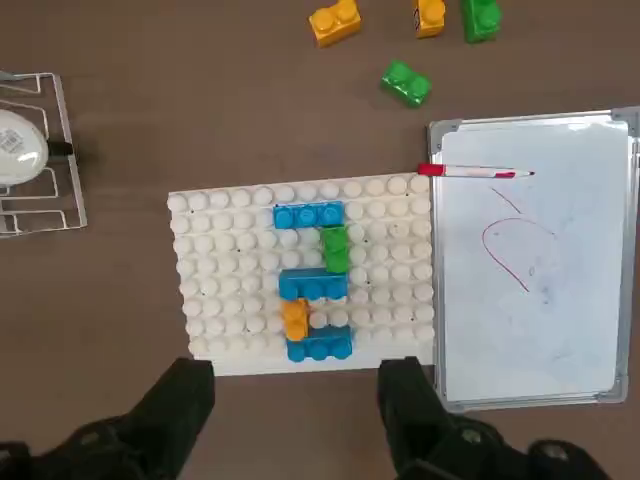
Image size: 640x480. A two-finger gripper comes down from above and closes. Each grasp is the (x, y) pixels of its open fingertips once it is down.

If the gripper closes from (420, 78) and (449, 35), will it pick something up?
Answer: No

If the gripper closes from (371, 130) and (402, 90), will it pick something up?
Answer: No

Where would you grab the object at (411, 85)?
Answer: [[394, 101], [415, 68]]

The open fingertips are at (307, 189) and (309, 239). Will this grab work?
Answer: Yes

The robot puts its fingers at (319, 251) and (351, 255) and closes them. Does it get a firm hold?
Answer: Yes

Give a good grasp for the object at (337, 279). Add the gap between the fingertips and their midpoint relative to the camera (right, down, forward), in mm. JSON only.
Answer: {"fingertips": [[317, 249], [354, 247]], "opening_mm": 52, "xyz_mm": [18, 6, 543]}

